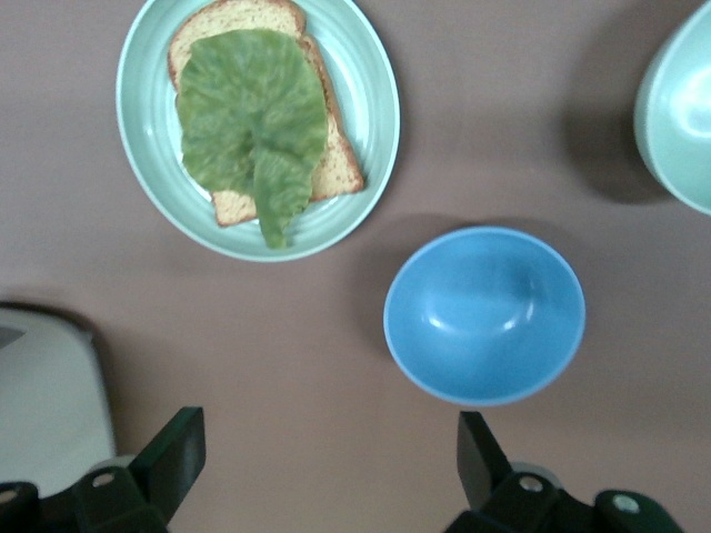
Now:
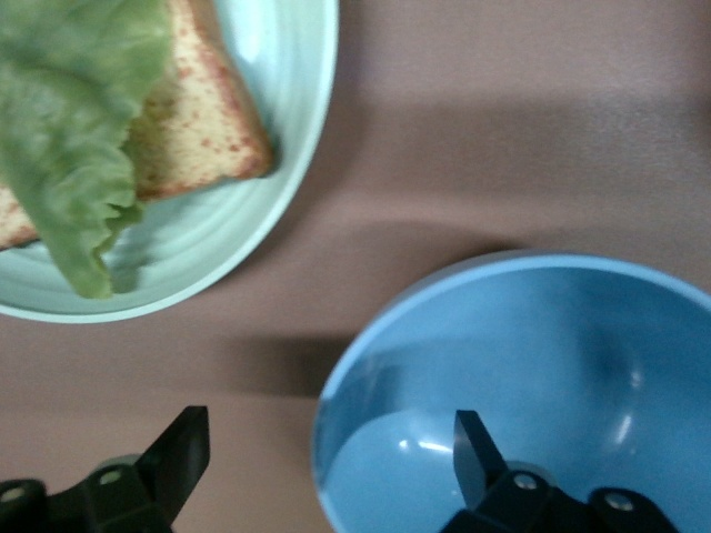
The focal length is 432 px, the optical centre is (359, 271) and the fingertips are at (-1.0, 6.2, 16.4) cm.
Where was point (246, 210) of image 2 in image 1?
[349, 207]
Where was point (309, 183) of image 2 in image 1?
[383, 196]
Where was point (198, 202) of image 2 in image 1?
[324, 203]
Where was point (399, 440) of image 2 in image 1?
[423, 316]
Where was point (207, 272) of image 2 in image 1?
[330, 238]
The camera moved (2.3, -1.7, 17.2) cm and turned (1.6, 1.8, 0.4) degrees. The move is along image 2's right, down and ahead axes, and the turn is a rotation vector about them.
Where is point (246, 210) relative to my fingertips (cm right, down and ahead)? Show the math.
Same point in image 1: (349, 207)
Lens distortion: small
Corrected for the turn = (349, 207) rotated by (-1.6, -1.8, -0.4) degrees = (335, 219)
Parallax in x = 335 - 246 = 89 px
Pixels from centre = 335 - 359 = -24 px
Depth = (focal length · move right - pixels from centre · move ahead) / parallax = (432 · 2.3 - (-24) · 17.2) / 89 = (993.6 - (-412.8)) / 89 = 1406.4 / 89 = 15.8 cm
Right of the camera = (x - centre x) · depth / focal length = (246 - 359) · 15.8 / 432 = -4.1 cm
Down from the camera = (y - centre y) · depth / focal length = (210 - 271) · 15.8 / 432 = -2.2 cm
From the fingertips = (right, down, depth) - fingertips = (-4.1, -2.2, 15.8) - (-1.0, 6.2, 16.4) = (-3.1, -8.4, -0.6) cm
Would closing now pinch that exact spot? no
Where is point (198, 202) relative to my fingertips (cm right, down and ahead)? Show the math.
Same point in image 1: (324, 203)
Lens distortion: small
Corrected for the turn = (324, 203) rotated by (-1.6, -1.8, -0.4) degrees = (310, 215)
Parallax in x = 310 - 198 = 112 px
Pixels from centre = 310 - 359 = -49 px
Depth = (focal length · move right - pixels from centre · move ahead) / parallax = (432 · 2.3 - (-49) · 17.2) / 112 = (993.6 - (-842.8)) / 112 = 1836.4 / 112 = 16.4 cm
Right of the camera = (x - centre x) · depth / focal length = (198 - 359) · 16.4 / 432 = -6.1 cm
Down from the camera = (y - centre y) · depth / focal length = (202 - 271) · 16.4 / 432 = -2.6 cm
From the fingertips = (right, down, depth) - fingertips = (-6.1, -2.6, 16.4) - (-1.0, 6.2, 16.4) = (-5.1, -8.8, 0.0) cm
Would closing now pinch that exact spot? no
